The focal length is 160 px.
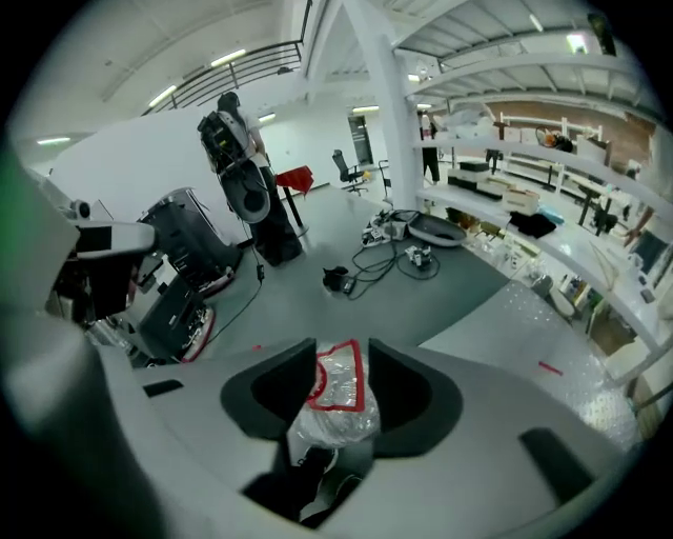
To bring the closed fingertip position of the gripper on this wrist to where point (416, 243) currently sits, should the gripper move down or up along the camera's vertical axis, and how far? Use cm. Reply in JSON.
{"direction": "up", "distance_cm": 21.2}

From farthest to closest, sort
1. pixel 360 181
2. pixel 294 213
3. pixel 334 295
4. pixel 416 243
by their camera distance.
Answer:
pixel 360 181, pixel 294 213, pixel 416 243, pixel 334 295

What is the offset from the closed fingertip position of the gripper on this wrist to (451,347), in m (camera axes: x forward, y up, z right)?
(0.305, -0.217, 0.367)

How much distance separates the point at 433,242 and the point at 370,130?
7.01 metres

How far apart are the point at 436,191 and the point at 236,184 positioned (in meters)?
1.60

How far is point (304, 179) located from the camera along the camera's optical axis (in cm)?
153.9

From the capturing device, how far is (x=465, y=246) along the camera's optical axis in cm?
109.5

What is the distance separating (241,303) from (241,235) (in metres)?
1.22

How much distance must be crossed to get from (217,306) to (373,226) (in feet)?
5.21

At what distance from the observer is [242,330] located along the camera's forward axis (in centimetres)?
93.6

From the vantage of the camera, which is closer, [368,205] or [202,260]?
[202,260]

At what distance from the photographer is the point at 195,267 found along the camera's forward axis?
123.0 cm

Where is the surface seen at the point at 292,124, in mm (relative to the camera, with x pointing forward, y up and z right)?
(3468, 3852, -1283)

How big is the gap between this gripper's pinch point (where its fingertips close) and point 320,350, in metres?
0.73

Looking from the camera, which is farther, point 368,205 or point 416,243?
point 368,205

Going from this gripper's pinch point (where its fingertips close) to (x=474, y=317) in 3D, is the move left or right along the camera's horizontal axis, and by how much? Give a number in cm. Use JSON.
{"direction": "right", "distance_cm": 50.0}

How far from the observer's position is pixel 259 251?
135.8cm

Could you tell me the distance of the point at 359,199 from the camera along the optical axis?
8.534 feet

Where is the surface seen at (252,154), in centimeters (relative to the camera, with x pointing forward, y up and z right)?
(91.0, 77.6, -61.0)

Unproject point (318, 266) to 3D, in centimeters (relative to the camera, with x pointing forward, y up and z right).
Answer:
(130.0, -2.4, -17.4)

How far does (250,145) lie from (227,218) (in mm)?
1208

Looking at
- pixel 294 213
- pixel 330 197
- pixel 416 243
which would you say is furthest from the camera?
pixel 330 197

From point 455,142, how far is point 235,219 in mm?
2378

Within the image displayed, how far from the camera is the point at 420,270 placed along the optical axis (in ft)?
3.19

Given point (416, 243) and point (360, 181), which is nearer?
point (416, 243)

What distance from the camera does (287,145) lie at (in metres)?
3.75

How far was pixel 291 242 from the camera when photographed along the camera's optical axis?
143.5 cm
